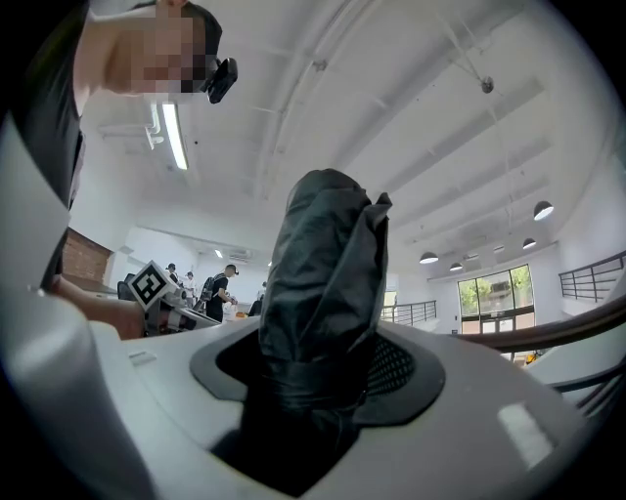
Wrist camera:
Q1. So how far away from us is the spot at x=394, y=131 in this picture?
A1. 1.98 m.

Q2. I need to know: is the spot at x=435, y=283 over 2 m from the camera? (Y/N)
A2. Y.

Q3. Which lies at a shorter distance from the camera: the spot at x=256, y=241 or the spot at x=421, y=125?
A3. The spot at x=421, y=125.

Q4. Which of the spot at x=369, y=131 and the spot at x=402, y=218 is the camera farther from?
A4. The spot at x=402, y=218.

Q5. Distance from camera to the spot at x=448, y=220: does it exceed 2 m? (Y/N)
A5. Y.

Q6. Now find how far the spot at x=369, y=131 is from the spot at x=402, y=218.
A6. 3.08 m.

